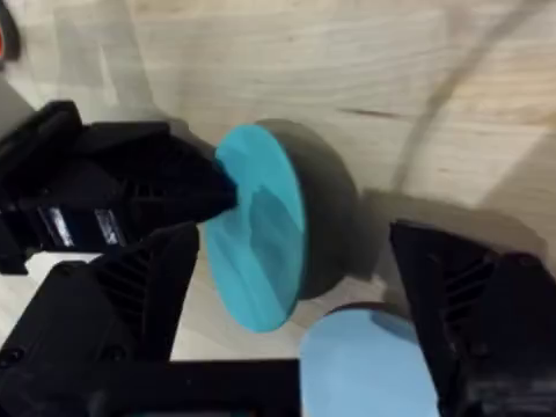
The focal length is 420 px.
measured depth of the spot at pixel (103,349): 11.5 centimeters
tilted teal plate in view: yes
